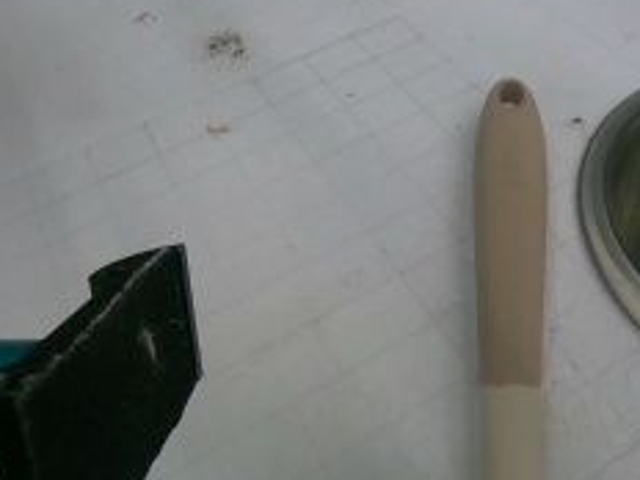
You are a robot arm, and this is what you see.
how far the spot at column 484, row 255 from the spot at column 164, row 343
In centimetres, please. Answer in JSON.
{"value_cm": 11.6}

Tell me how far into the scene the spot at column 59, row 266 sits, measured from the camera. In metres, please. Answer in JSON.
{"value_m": 0.217}

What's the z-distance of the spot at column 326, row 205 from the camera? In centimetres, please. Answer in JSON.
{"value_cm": 21.1}

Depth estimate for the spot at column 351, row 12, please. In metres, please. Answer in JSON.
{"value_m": 0.279}

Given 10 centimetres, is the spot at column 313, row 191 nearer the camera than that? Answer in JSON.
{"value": false}

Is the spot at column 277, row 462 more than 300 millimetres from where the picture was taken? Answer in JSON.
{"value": false}

